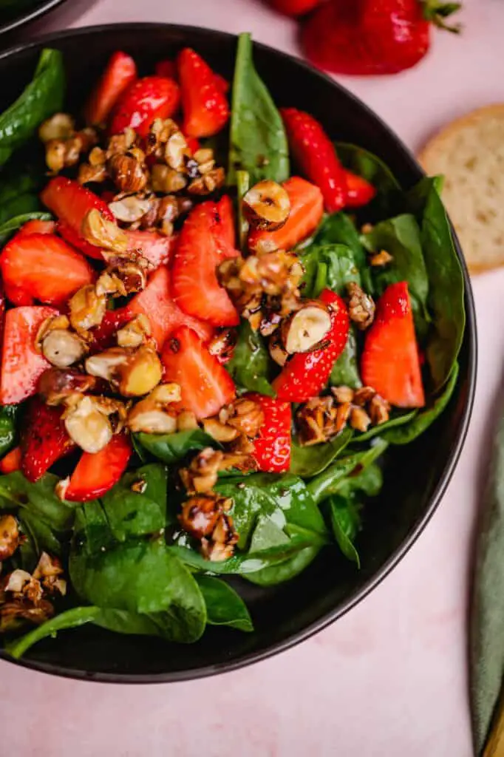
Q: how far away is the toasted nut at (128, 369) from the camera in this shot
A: 33.2 centimeters
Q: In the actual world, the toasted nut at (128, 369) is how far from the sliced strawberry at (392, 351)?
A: 8.4 centimeters
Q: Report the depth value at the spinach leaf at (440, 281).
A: 36.3 centimeters
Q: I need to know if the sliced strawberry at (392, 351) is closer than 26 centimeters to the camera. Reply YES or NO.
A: NO
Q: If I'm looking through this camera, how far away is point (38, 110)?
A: 36.4 centimeters
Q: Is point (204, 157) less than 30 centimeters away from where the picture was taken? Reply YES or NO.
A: NO
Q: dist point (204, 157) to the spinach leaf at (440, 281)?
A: 8.3 centimeters
